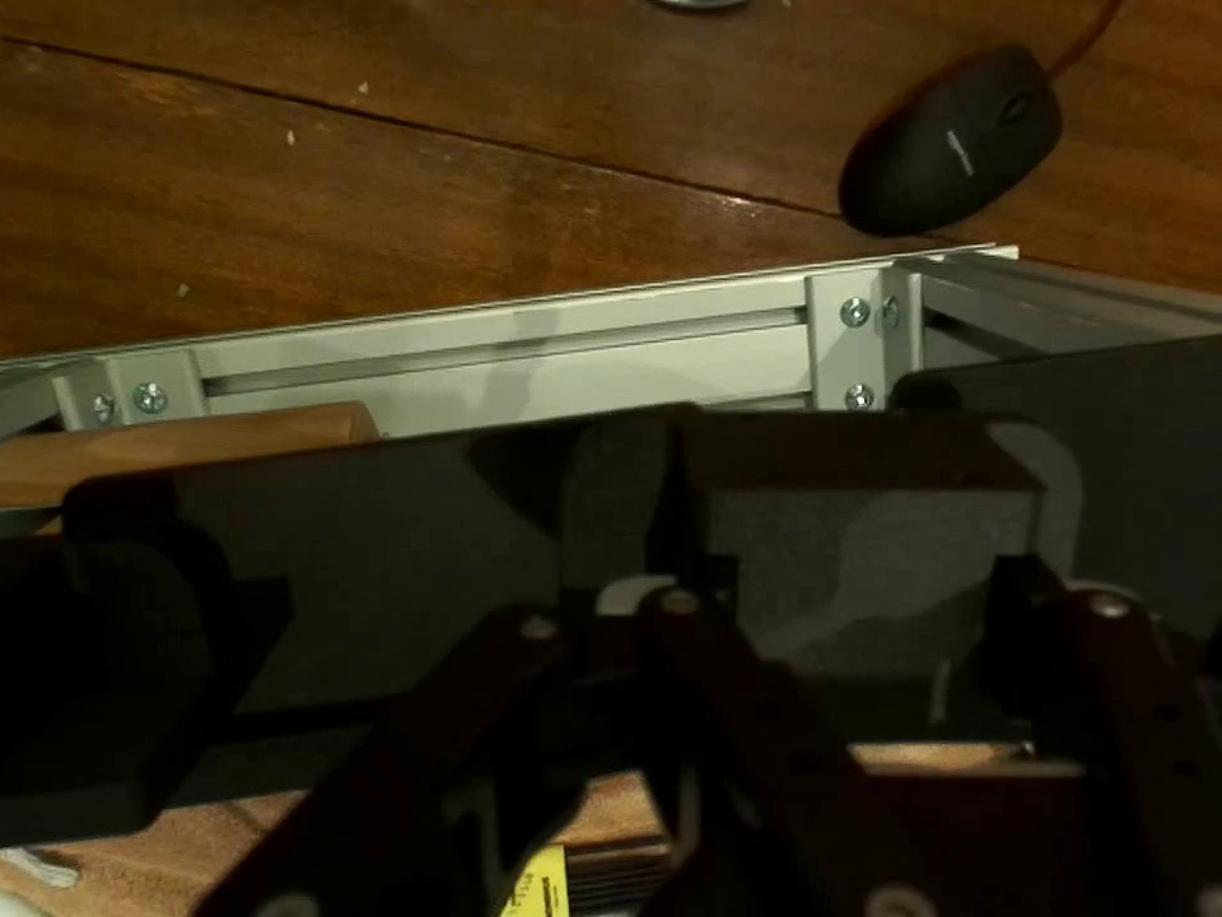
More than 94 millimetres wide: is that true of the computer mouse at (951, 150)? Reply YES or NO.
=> NO.
